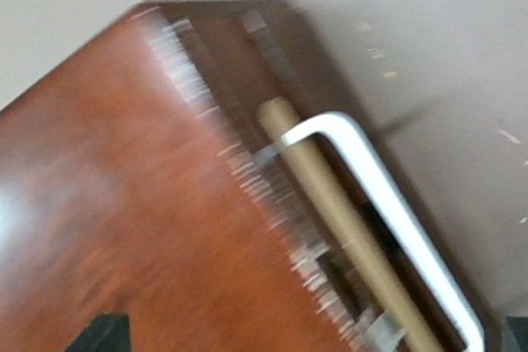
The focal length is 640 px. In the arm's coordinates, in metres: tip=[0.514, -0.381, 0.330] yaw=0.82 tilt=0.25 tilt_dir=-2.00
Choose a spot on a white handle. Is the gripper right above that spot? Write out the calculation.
White handle: at (337, 126)
Spot straight below the gripper: (446, 101)
Offset right in the picture: about -0.043 m
Offset up in the picture: about 0.014 m, ignoring height (the point only appears below the landing spot because of the viewpoint)
Picture right, in the arm's axes = (cos(yaw), sin(yaw)) = (cos(0.82), sin(0.82)) = (0.682, 0.731)
Picture up, in the arm's axes = (-sin(yaw), cos(yaw)) = (-0.731, 0.682)
Move = offset right * picture right + offset up * picture up = -0.043 * (0.682, 0.731) + 0.014 * (-0.731, 0.682) = (-0.040, -0.022) m
Goal = tip + move = (0.514, -0.381) + (-0.040, -0.022) = (0.474, -0.403) m
Distance to move = sqrt((-0.040)^2 + (-0.022)^2) = 0.046 m
Lined up (within 0.02 m)? 0.046 >= 0.02, so no
